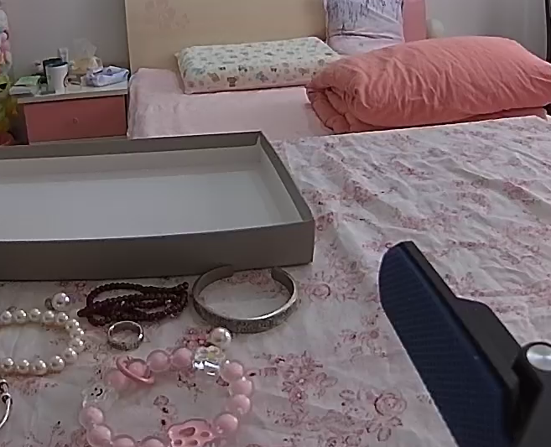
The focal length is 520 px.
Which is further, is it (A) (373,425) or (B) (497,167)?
(B) (497,167)

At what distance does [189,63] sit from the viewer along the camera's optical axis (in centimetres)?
198.5

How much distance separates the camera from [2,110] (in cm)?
200.4

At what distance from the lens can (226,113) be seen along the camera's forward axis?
66.91 inches

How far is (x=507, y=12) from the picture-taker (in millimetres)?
2672

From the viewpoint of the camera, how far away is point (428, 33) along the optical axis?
2.489 m

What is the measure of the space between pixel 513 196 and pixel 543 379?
0.432 metres

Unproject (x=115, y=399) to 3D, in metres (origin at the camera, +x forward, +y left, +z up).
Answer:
(0.251, 0.077, -0.095)

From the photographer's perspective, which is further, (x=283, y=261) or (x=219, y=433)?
(x=283, y=261)

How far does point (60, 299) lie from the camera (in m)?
0.312

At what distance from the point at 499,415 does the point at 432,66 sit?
1398 mm

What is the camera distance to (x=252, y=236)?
1.151 ft

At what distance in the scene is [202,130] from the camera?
5.102ft

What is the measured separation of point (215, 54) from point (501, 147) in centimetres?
170.6

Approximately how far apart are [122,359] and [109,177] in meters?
0.270

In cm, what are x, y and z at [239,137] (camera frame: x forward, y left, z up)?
(53.4, 3.7, 9.0)

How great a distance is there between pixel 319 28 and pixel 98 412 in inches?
92.51

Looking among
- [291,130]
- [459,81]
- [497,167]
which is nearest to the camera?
[497,167]

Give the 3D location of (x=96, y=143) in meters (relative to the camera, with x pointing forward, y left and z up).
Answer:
(0.508, 0.184, 0.080)

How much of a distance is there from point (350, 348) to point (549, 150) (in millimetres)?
420

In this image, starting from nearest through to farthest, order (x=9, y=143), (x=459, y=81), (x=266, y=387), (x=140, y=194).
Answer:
(x=266, y=387), (x=140, y=194), (x=459, y=81), (x=9, y=143)

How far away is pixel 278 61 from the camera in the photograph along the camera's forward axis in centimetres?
198.2
